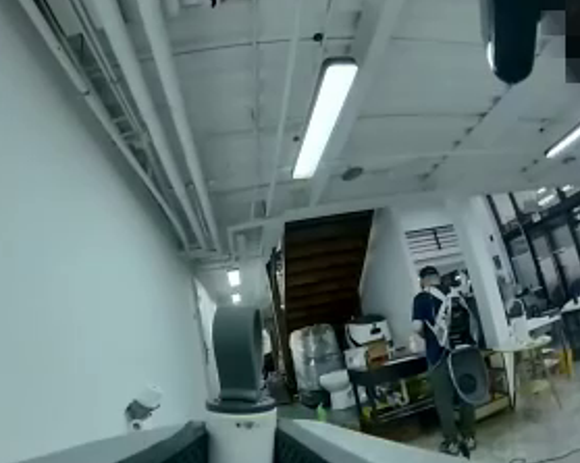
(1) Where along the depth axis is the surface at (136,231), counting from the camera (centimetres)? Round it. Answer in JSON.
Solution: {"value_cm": 214}
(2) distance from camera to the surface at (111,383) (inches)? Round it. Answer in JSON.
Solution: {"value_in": 47}
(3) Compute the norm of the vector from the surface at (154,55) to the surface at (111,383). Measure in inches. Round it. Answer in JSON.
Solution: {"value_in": 60}
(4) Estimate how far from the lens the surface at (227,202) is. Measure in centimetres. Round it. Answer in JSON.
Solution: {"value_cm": 362}
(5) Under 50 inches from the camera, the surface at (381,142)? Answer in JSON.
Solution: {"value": false}
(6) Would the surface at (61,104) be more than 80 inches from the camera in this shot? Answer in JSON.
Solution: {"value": false}
